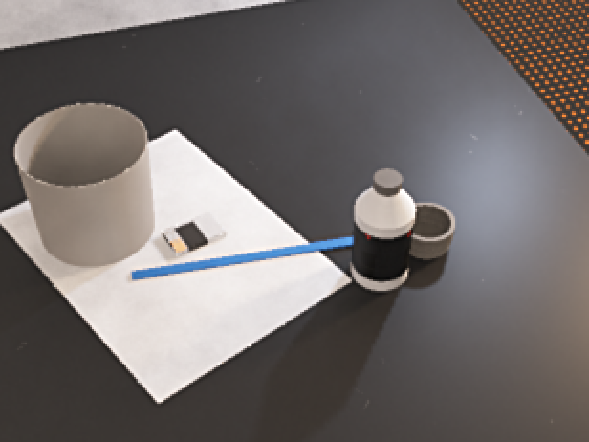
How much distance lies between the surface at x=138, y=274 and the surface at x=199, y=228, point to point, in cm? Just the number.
9.5

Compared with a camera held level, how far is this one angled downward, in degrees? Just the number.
44

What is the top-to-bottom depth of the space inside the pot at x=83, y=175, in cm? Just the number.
11.9

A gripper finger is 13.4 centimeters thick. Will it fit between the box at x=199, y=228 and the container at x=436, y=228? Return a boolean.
true

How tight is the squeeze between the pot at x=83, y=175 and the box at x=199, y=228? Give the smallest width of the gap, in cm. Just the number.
1.1

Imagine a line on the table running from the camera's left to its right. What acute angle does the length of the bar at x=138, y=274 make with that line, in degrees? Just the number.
12

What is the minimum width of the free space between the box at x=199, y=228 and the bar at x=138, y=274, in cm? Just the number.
1.3

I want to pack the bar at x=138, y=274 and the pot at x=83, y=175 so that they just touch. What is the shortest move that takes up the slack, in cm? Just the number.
2.3

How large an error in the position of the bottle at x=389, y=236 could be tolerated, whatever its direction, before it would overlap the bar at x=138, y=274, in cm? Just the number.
1.3

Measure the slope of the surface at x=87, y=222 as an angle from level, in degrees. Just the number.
88

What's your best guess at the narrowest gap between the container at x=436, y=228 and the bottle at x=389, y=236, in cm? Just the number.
0.8

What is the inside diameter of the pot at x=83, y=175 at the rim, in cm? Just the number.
14.3

